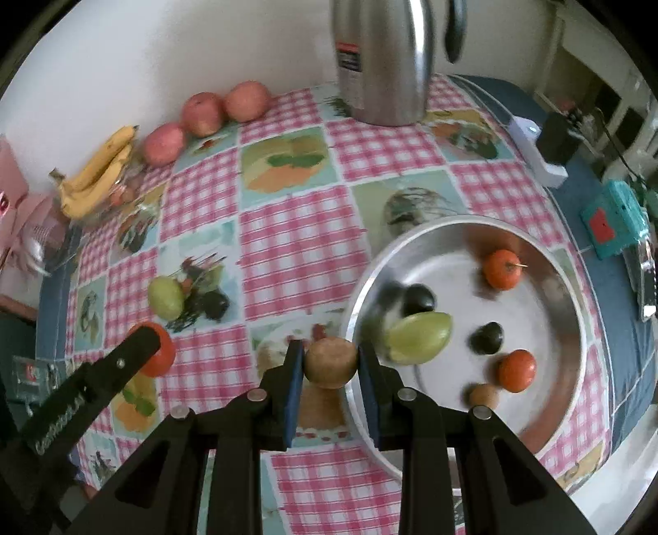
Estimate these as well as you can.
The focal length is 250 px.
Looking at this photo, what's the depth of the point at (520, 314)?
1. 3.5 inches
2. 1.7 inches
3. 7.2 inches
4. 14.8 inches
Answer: 3. 7.2 inches
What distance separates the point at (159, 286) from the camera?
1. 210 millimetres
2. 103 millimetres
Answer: 1. 210 millimetres
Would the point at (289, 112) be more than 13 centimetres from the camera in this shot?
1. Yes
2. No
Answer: 1. Yes
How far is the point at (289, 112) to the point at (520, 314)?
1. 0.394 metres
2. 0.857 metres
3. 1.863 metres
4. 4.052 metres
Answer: 1. 0.394 metres
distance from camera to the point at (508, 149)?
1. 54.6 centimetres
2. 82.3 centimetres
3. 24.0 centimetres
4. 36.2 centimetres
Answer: 3. 24.0 centimetres
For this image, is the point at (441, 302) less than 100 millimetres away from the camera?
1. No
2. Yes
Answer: 1. No
